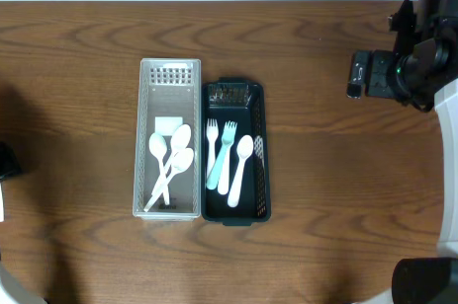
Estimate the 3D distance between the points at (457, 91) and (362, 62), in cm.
22.0
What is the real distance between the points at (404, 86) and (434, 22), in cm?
9.0
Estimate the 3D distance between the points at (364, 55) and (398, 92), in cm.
7.5
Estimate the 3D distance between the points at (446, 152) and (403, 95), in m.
0.17
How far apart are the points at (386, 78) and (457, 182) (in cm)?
23.4
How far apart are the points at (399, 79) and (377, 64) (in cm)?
4.9
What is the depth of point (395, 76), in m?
0.60
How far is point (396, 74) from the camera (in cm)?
60.2
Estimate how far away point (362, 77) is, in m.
0.66
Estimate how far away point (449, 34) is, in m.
0.47
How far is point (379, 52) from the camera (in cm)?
63.3
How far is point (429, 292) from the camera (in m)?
0.43
